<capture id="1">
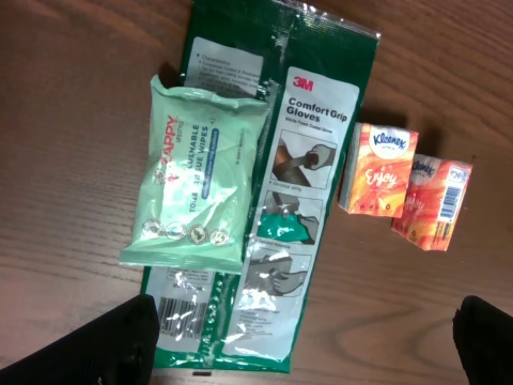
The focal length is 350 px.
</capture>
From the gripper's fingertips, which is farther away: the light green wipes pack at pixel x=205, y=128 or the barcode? barcode
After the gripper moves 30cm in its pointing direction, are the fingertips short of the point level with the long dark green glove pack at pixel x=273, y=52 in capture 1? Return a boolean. false
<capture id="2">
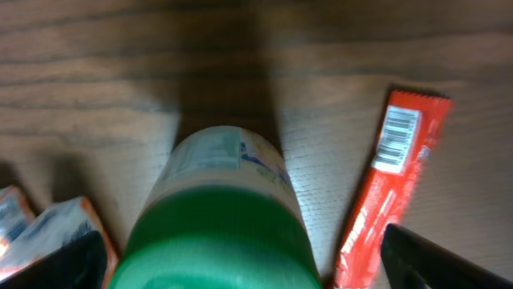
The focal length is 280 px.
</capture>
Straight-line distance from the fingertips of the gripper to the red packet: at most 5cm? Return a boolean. false
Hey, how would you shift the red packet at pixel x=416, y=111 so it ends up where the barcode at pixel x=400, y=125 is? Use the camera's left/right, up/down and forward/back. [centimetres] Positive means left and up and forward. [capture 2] [0.8, -0.7, 0.1]
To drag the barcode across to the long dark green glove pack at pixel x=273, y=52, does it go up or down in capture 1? up
